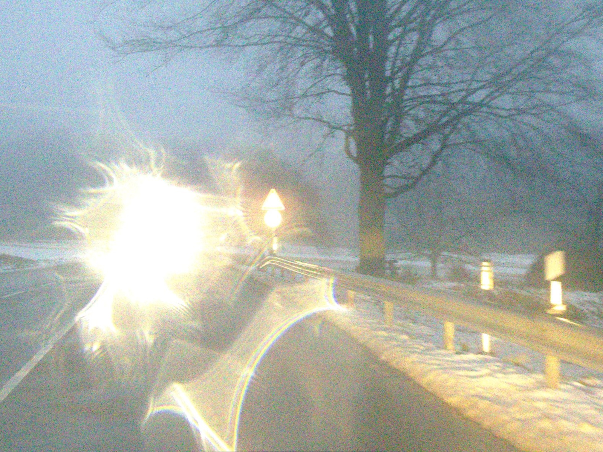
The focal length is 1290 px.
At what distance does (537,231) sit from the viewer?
34.1 ft

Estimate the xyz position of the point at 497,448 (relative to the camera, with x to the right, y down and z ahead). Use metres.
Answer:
(1.34, 1.51, 8.82)

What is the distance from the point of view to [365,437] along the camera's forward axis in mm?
9234

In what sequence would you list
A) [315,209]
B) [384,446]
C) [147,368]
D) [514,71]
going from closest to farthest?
[384,446]
[147,368]
[514,71]
[315,209]

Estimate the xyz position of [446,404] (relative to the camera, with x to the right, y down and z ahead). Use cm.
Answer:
(126, 154, 1119)

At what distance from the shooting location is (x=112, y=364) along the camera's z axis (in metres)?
14.2

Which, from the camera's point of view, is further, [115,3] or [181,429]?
[115,3]

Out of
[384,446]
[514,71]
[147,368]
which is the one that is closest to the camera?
[384,446]

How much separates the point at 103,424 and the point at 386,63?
1989 cm

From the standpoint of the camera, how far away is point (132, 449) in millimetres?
8819

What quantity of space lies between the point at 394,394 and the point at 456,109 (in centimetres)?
1519

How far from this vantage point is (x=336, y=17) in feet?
91.0

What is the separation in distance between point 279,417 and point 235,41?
18.5m

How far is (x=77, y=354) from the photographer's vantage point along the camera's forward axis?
1501 cm

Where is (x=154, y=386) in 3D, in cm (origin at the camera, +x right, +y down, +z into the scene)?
(-139, 151, 1218)

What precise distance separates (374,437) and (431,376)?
326 cm

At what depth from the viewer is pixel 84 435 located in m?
9.30

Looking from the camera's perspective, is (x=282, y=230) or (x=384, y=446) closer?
(x=384, y=446)

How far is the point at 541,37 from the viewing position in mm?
27077

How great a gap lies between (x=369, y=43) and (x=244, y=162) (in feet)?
57.3

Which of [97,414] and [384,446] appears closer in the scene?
[384,446]

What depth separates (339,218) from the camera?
45742mm

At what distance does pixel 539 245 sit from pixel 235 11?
17928 mm
